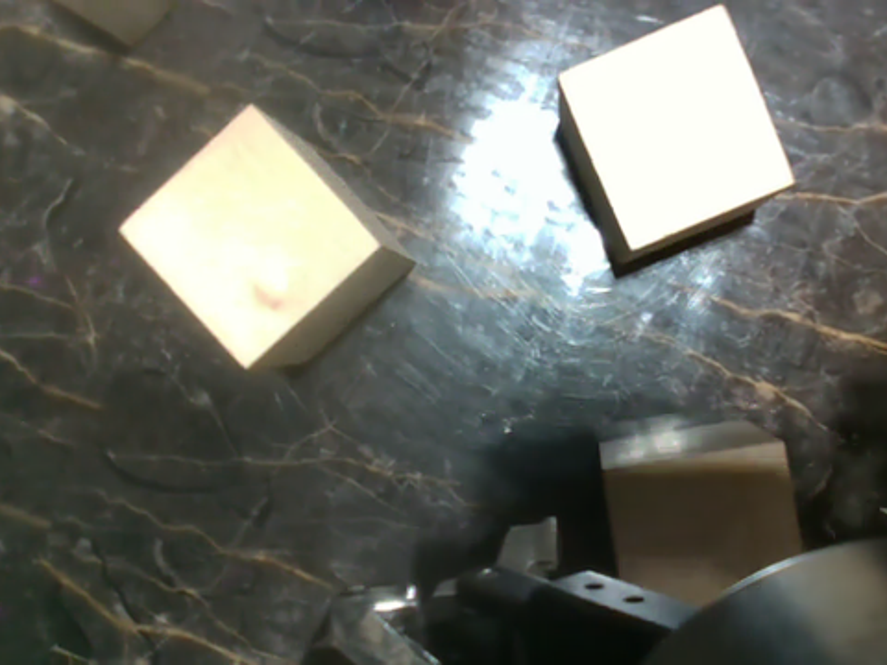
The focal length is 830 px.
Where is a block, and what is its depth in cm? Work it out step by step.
Pixel: (272, 252)
Opposite edges: (188, 161), (343, 328)
Size in pixels = sqrt((343 - 188)^2 + (328 - 161)^2) = 228 px
Real size ≈ 6.3 cm
Distance = focal length * real size / size in pixels = 830 * 6.3 / 228 = 22.9 cm
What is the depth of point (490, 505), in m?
0.27
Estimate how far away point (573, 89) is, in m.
0.22
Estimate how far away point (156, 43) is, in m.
0.27
